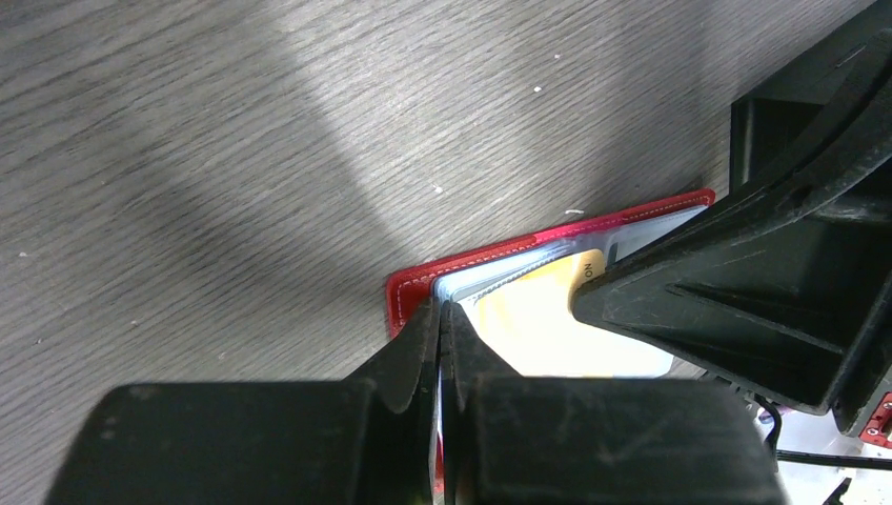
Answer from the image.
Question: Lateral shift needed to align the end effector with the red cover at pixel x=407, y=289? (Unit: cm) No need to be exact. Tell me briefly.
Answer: 1 cm left or so.

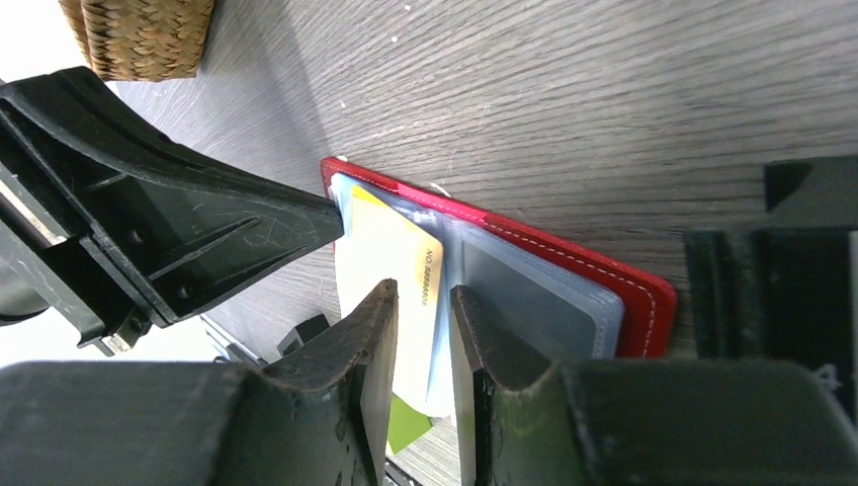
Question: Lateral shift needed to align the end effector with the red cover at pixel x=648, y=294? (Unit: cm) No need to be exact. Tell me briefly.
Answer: 5 cm right or so.

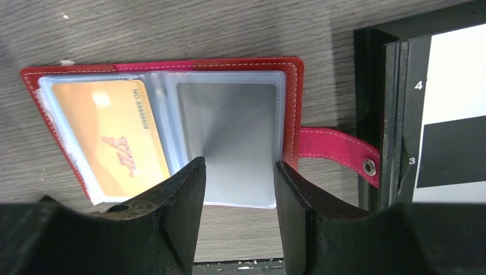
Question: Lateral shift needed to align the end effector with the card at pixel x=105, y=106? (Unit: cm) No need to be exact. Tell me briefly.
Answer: 8 cm left or so.

